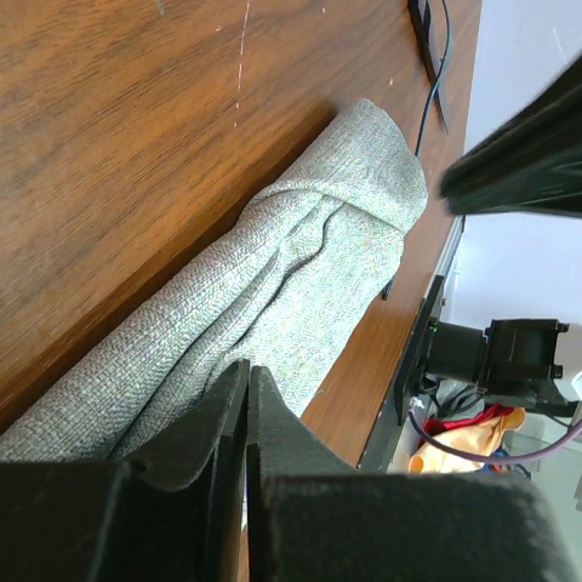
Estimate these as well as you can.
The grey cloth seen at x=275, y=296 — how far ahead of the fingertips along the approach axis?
18 mm

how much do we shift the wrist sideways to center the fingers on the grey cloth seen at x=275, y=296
Right: 9 mm

